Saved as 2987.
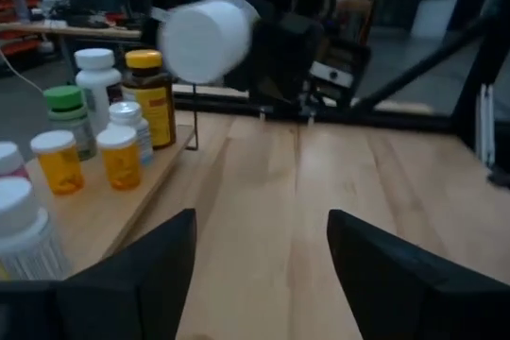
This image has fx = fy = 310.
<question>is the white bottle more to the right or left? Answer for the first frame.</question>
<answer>left</answer>
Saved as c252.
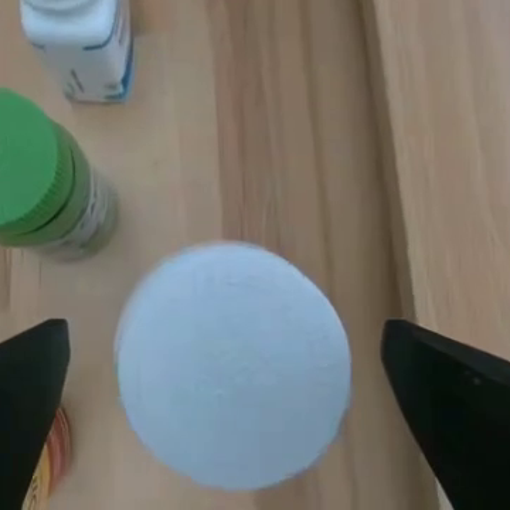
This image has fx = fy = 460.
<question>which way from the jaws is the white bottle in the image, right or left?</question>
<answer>left</answer>
